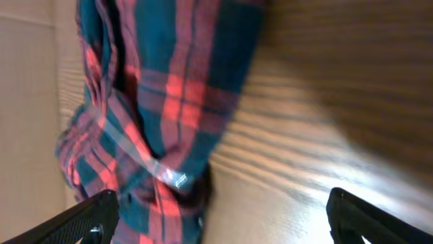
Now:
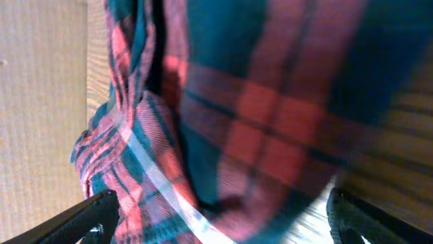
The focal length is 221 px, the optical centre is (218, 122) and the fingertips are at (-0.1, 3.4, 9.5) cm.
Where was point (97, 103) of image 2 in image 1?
[71, 110]
